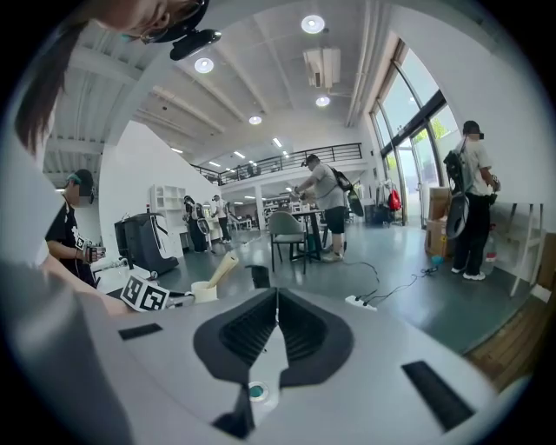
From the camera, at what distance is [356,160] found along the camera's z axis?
512.1 cm

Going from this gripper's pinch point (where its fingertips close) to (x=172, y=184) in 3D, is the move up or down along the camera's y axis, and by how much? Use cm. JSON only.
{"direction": "up", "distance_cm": 113.4}

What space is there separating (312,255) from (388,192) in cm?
349.5

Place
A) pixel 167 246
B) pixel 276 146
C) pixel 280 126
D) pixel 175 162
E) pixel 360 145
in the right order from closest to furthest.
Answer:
1. pixel 167 246
2. pixel 175 162
3. pixel 360 145
4. pixel 280 126
5. pixel 276 146

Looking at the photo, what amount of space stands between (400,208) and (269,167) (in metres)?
6.04

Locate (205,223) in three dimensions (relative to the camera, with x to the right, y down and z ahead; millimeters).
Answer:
(-2030, 12, 3266)

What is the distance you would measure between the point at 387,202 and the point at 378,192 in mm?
550

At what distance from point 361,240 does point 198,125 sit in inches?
343.90

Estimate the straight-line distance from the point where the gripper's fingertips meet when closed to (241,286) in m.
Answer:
1.58

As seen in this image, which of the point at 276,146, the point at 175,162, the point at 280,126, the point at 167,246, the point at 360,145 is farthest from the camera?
the point at 276,146

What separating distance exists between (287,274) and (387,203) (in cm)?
390.5

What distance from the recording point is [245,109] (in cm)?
532.8

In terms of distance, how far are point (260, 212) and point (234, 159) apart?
12.944ft

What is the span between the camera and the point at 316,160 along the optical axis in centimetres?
188.1

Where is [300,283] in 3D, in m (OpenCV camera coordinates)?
(0.216, 0.670, 1.372)

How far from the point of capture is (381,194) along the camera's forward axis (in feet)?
11.64

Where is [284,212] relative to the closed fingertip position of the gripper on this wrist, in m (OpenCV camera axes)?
(0.051, -0.174, 1.348)

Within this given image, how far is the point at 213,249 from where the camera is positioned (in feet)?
10.92

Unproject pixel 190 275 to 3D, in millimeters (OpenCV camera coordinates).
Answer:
(-1415, 828, 1751)

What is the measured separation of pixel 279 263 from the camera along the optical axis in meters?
2.00

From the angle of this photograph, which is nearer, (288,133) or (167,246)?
(167,246)

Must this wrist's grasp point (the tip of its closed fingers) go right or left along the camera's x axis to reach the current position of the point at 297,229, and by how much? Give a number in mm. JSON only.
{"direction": "right", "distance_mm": 199}

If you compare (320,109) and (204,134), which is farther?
(204,134)

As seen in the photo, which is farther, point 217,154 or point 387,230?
point 217,154

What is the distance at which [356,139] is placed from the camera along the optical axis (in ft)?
16.98

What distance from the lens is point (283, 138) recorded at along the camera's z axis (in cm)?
637.2

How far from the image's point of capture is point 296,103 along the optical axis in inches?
197.38
